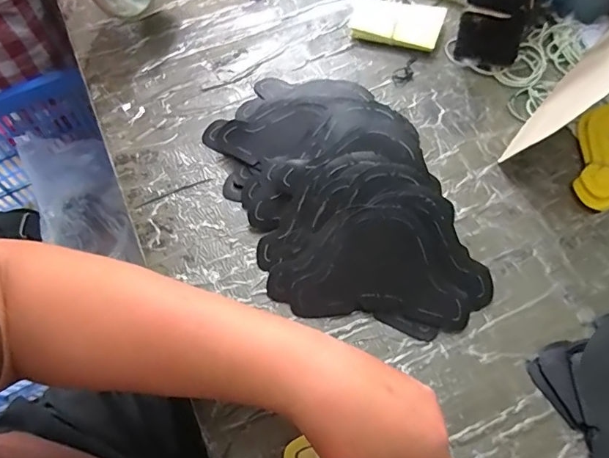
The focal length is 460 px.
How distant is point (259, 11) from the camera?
0.522 meters

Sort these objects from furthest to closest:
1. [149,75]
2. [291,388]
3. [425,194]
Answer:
[149,75] → [425,194] → [291,388]

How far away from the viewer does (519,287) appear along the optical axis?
0.389 metres

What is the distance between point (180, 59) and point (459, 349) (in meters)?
0.392

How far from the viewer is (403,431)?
0.259 meters

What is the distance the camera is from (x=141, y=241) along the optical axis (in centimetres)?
38.8

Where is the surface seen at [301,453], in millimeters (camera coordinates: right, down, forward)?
(-3, 156, 323)

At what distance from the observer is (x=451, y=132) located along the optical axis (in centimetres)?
45.8

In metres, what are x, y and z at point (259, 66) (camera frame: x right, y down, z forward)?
(-0.049, -0.175, 0.485)

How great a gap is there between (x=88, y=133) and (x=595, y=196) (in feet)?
2.536

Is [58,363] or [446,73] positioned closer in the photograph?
[58,363]

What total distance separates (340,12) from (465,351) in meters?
0.384

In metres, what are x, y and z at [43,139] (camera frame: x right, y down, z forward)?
(-0.461, -0.159, 0.761)

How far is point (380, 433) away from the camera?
256mm

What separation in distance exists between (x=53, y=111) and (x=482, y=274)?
72.5cm

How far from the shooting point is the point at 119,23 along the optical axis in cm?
50.6

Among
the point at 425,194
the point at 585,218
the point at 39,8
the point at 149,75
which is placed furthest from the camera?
the point at 39,8

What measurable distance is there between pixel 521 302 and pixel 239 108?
0.306 meters

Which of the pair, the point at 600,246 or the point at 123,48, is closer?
the point at 600,246

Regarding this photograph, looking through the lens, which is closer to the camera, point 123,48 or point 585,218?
point 585,218

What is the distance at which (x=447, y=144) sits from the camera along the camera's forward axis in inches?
17.74

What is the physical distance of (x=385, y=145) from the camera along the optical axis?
0.385 meters

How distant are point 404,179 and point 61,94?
0.623m
